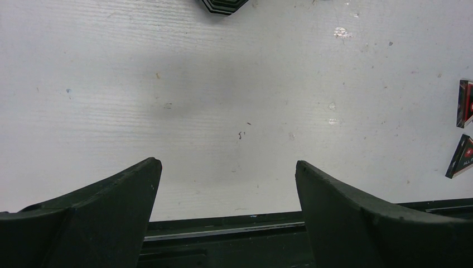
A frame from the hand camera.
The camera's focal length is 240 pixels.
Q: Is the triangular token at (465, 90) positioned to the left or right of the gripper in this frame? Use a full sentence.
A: Relative to the end effector, the triangular token at (465, 90) falls on the right.
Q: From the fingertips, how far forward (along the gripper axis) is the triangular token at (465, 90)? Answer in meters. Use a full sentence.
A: Depth-wise, along the approach, the triangular token at (465, 90) lies in front of the fingers by 0.170 meters.
